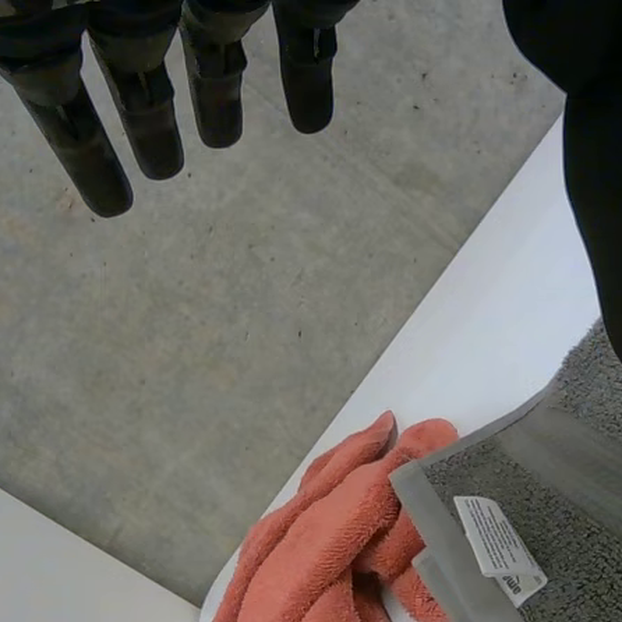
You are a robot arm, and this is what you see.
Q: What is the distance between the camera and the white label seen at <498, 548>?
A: About 24.3 cm from the camera.
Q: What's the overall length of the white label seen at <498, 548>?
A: Roughly 5.5 cm at its longest.
